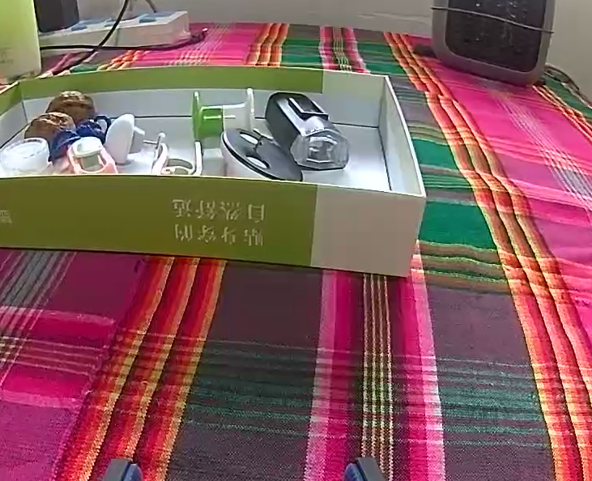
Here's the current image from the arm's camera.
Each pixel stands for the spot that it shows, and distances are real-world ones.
how far away is pixel <61, 406> from pixel <34, 62>
No need to be exact. Tell me briefly. About 41 centimeters, straight-line.
Verify: pixel <372, 131> has smaller depth from the camera than pixel <547, 104>. Answer yes or no. Yes
In this image, which is closer: pixel <572, 215> or pixel <516, 303>? Tell me briefly. Going with pixel <516, 303>.
Depth of pixel <577, 287> from the viewer? No need to be exact. Tell me briefly. That's 19 centimeters.
